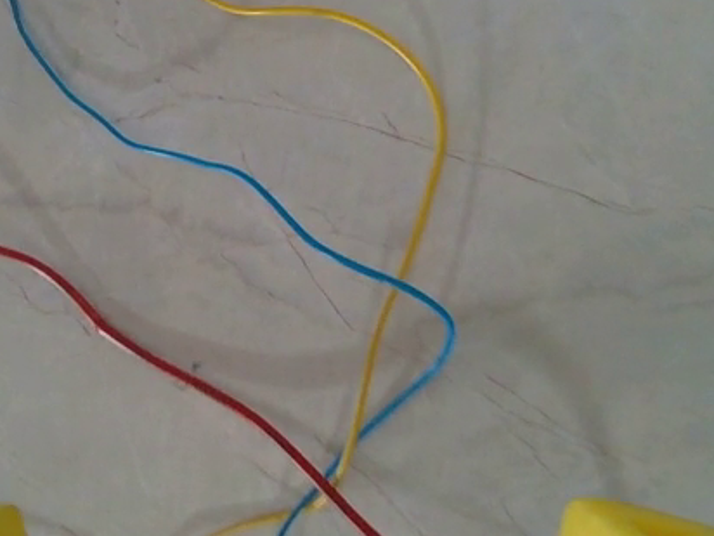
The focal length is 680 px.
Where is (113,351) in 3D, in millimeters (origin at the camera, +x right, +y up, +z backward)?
(-76, -26, -206)

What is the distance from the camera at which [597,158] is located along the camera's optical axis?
0.16 meters

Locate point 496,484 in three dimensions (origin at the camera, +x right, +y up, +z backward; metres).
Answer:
(0.034, -0.053, -0.170)

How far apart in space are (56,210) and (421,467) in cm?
13.9

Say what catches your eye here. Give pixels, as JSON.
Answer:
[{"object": "yellow cable", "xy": [305, 13]}, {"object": "blue cable", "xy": [168, 153]}, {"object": "red cable", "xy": [158, 361]}]

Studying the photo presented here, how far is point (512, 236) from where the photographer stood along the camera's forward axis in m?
0.17

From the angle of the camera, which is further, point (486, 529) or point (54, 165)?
point (54, 165)

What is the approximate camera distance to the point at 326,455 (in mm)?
184

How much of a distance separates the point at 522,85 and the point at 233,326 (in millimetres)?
99

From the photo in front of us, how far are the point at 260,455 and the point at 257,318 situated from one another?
3.9cm

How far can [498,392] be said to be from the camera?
16.9 centimetres

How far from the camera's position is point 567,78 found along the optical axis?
16.4cm

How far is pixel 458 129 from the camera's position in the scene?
0.17 meters

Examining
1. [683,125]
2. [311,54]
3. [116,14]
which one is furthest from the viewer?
[116,14]

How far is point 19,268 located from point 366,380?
126 millimetres

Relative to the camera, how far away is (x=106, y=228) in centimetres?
20.6

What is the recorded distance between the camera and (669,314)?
0.518 feet

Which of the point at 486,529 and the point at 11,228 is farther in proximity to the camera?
the point at 11,228
